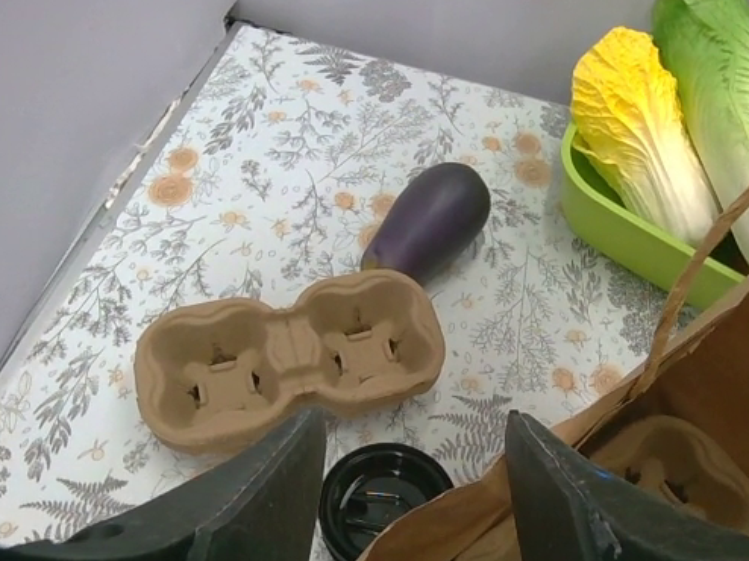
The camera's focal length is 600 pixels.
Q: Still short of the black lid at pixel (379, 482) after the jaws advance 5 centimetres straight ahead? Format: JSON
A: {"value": true}
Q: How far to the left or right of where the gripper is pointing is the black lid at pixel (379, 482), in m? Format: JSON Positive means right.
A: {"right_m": -0.027}
